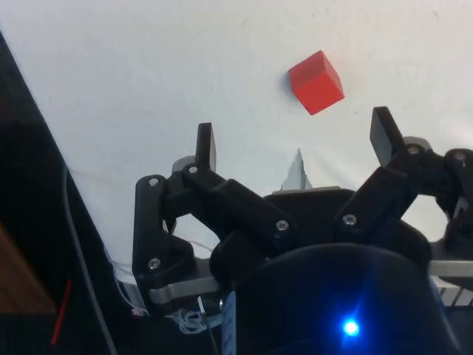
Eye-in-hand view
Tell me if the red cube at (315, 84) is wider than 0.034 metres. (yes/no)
yes

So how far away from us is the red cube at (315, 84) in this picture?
55.1 centimetres

